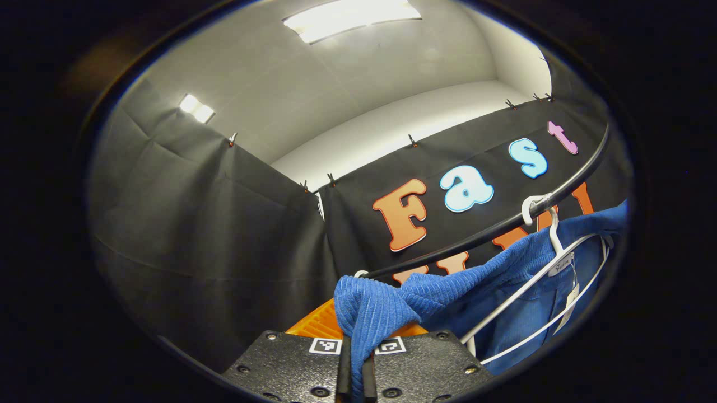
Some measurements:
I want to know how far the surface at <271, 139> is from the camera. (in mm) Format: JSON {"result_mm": 1834}
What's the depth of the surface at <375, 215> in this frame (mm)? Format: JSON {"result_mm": 858}
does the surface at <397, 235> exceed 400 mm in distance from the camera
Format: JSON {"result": true}
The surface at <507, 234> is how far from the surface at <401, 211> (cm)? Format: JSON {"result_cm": 48.3}
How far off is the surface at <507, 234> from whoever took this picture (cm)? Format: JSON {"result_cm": 49.8}
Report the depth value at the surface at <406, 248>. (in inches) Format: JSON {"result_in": 28.0}
